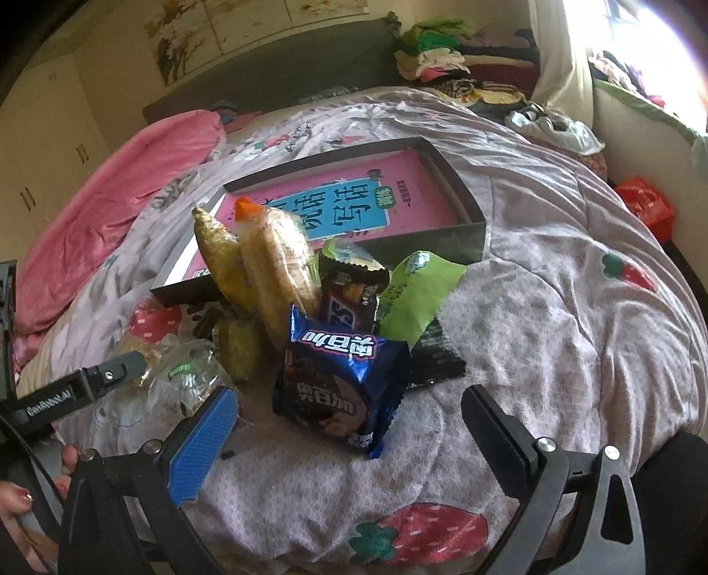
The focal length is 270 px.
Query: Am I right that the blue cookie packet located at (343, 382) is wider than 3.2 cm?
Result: yes
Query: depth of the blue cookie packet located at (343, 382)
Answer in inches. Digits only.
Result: 4.5
